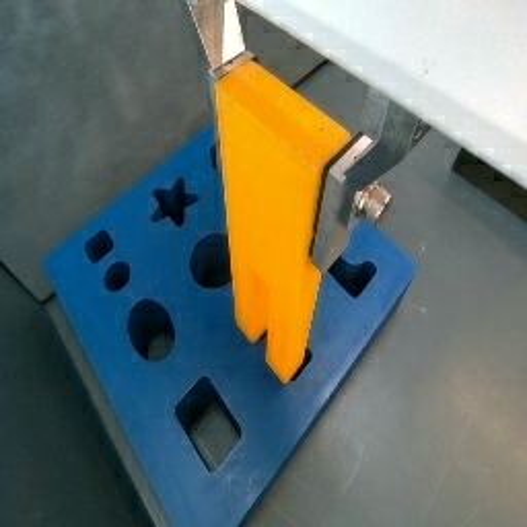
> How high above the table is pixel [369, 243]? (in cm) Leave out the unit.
4.9
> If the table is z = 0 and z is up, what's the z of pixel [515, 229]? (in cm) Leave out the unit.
0.0
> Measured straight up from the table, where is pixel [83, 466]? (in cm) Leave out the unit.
3.3
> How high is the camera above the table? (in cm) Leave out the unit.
27.4
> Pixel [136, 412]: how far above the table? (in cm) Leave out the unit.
4.8
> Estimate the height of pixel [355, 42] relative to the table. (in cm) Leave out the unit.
23.3
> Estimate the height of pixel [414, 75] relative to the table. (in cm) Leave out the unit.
23.3
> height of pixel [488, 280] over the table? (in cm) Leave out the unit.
0.0
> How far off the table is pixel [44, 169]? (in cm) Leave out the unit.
5.9
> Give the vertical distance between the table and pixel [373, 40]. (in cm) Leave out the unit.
23.4
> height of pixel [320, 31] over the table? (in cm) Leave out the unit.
23.2
